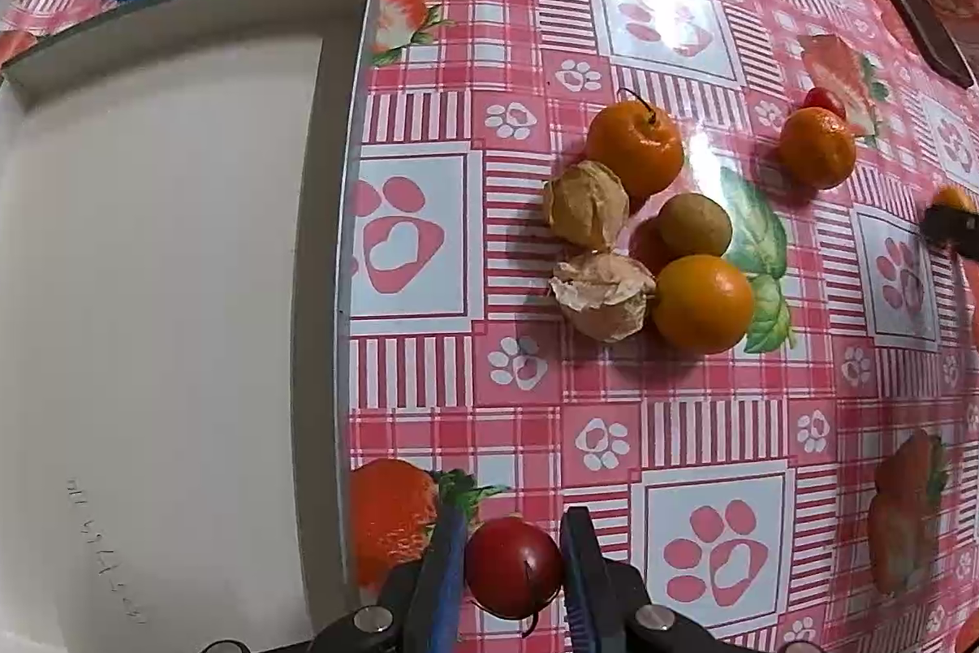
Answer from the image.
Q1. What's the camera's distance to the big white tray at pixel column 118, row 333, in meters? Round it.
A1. It's 0.15 meters away.

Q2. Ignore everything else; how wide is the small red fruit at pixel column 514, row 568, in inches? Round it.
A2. About 1 inch.

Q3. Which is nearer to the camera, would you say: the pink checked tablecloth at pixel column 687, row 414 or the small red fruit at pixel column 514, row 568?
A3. It's the small red fruit.

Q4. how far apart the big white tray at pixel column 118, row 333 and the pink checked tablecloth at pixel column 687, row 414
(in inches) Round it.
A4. Around 9 inches, point to point.

